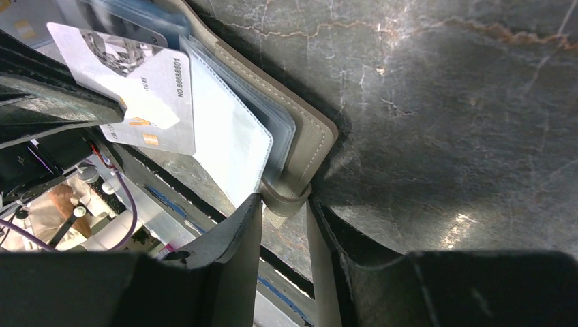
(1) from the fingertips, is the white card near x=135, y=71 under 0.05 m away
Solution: No.
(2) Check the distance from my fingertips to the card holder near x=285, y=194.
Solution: The card holder near x=285, y=194 is 0.8 cm away.
